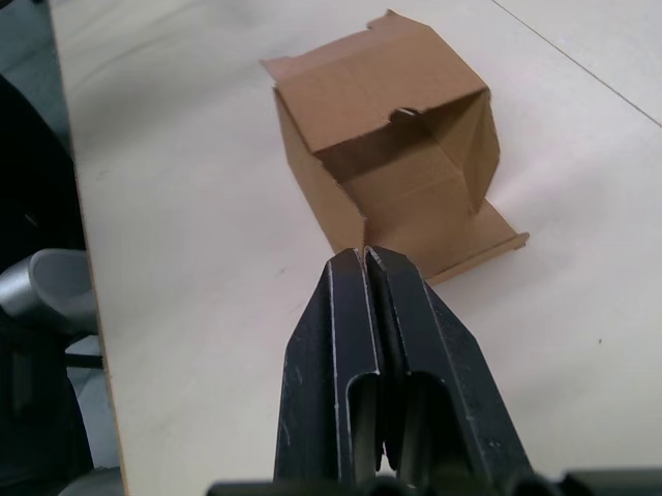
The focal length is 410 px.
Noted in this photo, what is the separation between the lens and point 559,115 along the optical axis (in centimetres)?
27.6

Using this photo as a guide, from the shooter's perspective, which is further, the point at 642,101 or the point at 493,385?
the point at 642,101

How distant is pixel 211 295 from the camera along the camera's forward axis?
0.238 meters

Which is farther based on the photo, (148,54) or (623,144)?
(148,54)

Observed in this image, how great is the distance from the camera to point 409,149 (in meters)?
0.273

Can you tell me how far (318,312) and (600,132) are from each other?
0.277 m

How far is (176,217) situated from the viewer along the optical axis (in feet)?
0.888

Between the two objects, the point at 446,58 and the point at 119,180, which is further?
the point at 119,180

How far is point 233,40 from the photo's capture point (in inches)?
14.41

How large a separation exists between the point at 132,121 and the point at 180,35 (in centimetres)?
11.4

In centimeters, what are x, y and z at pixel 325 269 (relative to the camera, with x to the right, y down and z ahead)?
(-0.1, 0.4, 8.1)

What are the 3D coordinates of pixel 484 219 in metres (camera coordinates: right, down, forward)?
(0.090, -0.016, 0.237)

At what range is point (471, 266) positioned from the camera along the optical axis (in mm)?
219

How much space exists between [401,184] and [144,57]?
0.277 meters

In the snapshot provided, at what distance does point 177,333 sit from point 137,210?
10.0cm

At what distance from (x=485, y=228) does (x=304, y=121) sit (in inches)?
4.66

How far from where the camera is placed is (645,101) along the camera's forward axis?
274 millimetres

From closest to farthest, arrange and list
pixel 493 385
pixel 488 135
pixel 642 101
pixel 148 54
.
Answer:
pixel 493 385 → pixel 488 135 → pixel 642 101 → pixel 148 54

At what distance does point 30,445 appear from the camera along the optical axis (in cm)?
30.0

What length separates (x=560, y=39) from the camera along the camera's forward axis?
31.7 cm

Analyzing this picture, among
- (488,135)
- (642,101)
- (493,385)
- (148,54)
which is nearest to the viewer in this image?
(493,385)

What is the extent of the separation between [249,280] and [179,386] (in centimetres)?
6.8

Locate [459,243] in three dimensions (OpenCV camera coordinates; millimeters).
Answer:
(73, -2, 228)
